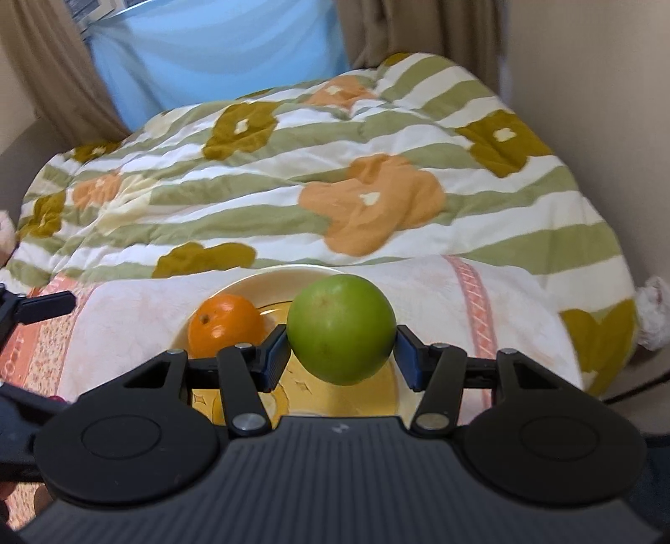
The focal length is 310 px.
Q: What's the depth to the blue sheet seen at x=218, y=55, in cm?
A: about 106.1 centimeters
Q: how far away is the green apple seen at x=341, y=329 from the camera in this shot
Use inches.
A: about 4.5 inches
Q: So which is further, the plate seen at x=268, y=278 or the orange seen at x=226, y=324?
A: the plate
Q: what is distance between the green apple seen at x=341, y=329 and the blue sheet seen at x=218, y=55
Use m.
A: about 1.403 meters
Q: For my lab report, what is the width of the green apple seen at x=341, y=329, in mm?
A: about 44 millimeters
